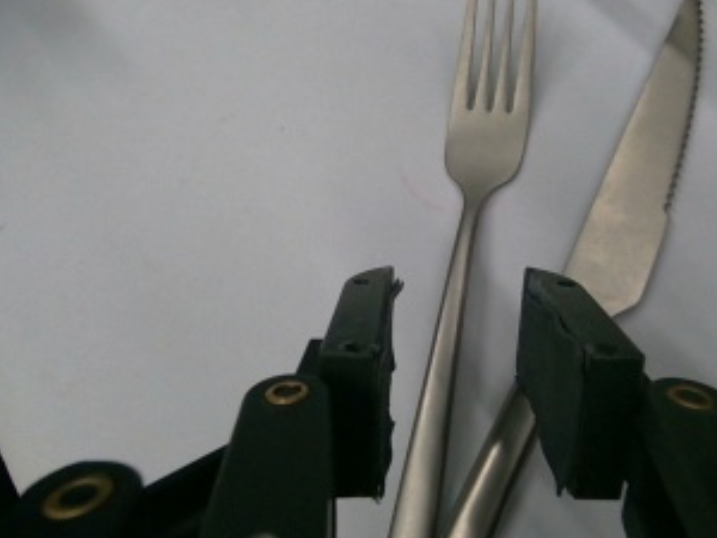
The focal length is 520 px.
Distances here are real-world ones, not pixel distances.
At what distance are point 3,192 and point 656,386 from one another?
0.718 ft

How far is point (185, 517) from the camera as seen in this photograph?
0.214ft

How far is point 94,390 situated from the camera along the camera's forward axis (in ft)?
0.56

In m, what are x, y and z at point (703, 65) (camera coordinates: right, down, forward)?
(0.099, -0.058, 0.139)

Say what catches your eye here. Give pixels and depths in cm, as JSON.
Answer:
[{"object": "fork", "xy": [462, 280], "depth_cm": 14.2}, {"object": "knife", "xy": [627, 211], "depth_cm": 13.4}]

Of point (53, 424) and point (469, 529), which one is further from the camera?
point (53, 424)

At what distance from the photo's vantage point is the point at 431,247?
0.15 metres

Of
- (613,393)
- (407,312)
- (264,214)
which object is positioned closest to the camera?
(613,393)

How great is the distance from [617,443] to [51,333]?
17.5 cm

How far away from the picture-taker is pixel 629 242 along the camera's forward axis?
5.19 inches

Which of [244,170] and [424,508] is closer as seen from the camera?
[424,508]

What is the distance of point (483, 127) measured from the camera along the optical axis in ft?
0.50

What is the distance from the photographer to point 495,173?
0.15 metres

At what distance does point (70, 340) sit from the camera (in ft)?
0.58

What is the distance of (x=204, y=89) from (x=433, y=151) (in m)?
0.09

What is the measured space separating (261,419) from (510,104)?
124 millimetres

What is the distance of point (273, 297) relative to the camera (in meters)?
0.16

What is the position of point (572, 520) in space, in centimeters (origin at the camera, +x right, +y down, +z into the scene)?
(5.3, 6.2, 12.3)
